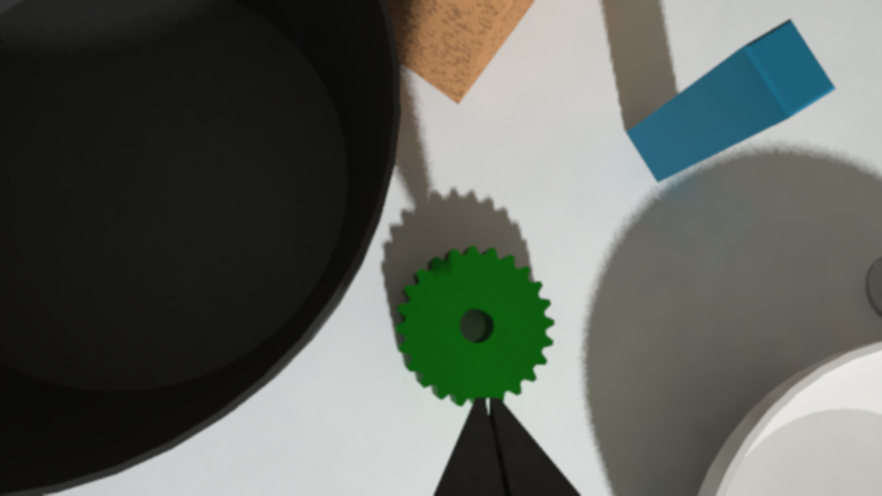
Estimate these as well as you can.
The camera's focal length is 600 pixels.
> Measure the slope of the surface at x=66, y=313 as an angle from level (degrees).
0
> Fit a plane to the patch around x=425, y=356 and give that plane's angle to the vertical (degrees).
90
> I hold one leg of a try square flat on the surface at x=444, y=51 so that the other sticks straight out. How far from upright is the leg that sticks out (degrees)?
90
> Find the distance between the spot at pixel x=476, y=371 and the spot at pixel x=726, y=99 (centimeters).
9
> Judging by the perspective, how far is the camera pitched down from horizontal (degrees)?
79
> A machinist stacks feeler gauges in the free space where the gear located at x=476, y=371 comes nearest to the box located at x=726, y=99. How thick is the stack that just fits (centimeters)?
5
